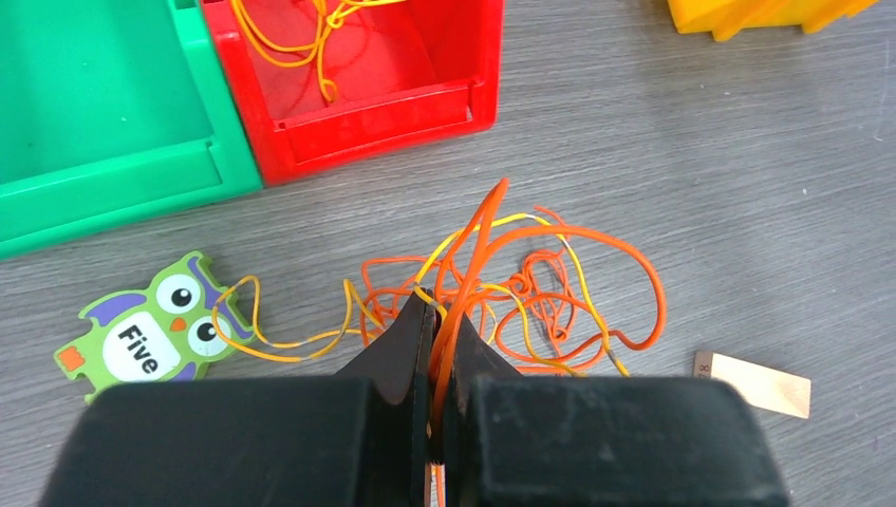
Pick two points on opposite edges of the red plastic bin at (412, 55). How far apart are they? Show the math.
Real span ≈ 12.1 cm
Edges: (232, 92), (497, 92)
Span in the image = 497 - 232 = 265 px
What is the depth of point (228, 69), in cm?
17.0
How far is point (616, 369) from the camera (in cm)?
26.6
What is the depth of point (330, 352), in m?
0.229
